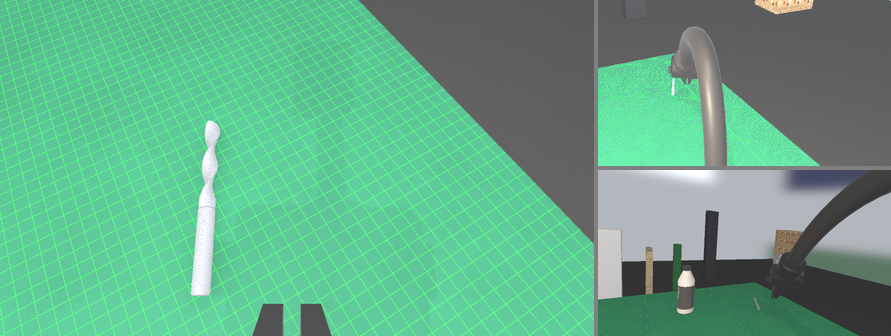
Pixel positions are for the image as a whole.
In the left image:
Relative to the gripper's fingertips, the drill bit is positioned 4.7cm to the left, 0.2cm up and 7.6cm forward.
